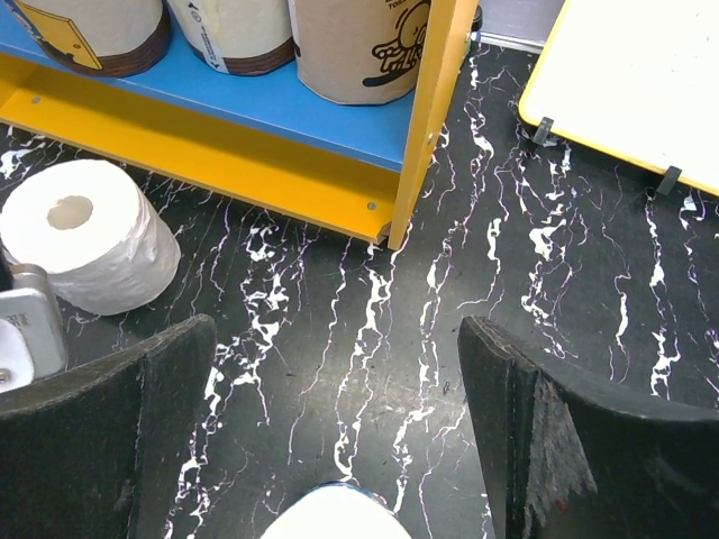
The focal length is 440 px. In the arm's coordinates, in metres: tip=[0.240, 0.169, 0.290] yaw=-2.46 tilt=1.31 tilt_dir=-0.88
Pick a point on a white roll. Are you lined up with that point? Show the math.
White roll: pixel (79, 219)
Going straight down, the gripper lands at: (351, 419)
Error right in the image ≈ -0.227 m
Error up in the image ≈ 0.148 m
Image right, in the arm's axes = (cos(yaw), sin(yaw)) = (cos(-2.46), sin(-2.46)) = (-0.777, -0.630)
Image up, in the arm's axes = (-sin(yaw), cos(yaw)) = (0.630, -0.777)
Move = error right × image right + error up × image up = -0.227 × (-0.777, -0.630) + 0.148 × (0.630, -0.777) = (0.270, 0.028) m
Target = tip + move = (0.240, 0.169) + (0.270, 0.028) = (0.510, 0.197) m
Length of the move = √(0.270² + 0.028²) = 0.271 m
Lined up (within 0.02 m)? 0.271 ≥ 0.02, so no
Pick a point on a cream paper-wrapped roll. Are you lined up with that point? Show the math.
Cream paper-wrapped roll: pixel (108, 38)
Going straight down, the gripper lands at: (351, 419)
Error right in the image ≈ -0.176 m
Error up in the image ≈ 0.245 m
Image right, in the arm's axes = (cos(yaw), sin(yaw)) = (cos(-2.46), sin(-2.46)) = (-0.777, -0.630)
Image up, in the arm's axes = (-sin(yaw), cos(yaw)) = (0.630, -0.777)
Move = error right × image right + error up × image up = -0.176 × (-0.777, -0.630) + 0.245 × (0.630, -0.777) = (0.291, -0.079) m
Target = tip + move = (0.240, 0.169) + (0.291, -0.079) = (0.531, 0.090) m
Length of the move = √(0.291² + (-0.079)²) = 0.302 m
Lined up (within 0.02 m)? 0.302 ≥ 0.02, so no
